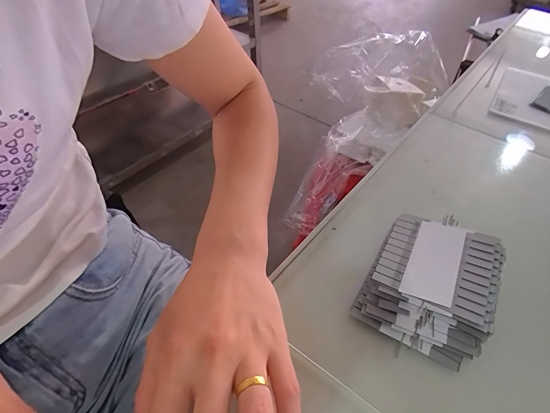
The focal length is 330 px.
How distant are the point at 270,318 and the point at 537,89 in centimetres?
57.3

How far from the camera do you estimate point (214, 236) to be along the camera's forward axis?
247 mm

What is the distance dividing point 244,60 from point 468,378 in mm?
325

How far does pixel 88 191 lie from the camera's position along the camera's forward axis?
1.160 feet

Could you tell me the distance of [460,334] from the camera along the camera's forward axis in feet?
0.700

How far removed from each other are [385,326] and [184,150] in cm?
144.9

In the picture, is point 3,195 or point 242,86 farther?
point 242,86

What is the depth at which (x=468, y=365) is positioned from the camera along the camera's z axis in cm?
20.7

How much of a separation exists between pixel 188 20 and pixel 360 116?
664 millimetres

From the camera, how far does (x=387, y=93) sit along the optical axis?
76.6 cm

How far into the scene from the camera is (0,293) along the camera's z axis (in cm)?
27.2

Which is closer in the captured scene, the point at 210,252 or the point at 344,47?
the point at 210,252

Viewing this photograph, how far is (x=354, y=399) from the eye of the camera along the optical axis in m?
0.205

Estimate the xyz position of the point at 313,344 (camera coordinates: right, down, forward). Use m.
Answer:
(0.029, 0.100, 0.238)

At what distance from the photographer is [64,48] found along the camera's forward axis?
0.209 meters

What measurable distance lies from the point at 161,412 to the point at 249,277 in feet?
0.289

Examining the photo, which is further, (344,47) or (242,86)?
(344,47)

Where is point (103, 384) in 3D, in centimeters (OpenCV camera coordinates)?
(-16.1, 17.0, 33.5)

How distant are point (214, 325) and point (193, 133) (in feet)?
4.771

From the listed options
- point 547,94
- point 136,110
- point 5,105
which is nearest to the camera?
point 5,105

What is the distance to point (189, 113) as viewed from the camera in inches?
60.96

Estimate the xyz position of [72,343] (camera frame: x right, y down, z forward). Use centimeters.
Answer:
(-17.3, 11.8, 30.7)

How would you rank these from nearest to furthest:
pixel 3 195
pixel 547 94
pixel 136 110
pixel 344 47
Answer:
pixel 3 195 < pixel 547 94 < pixel 344 47 < pixel 136 110
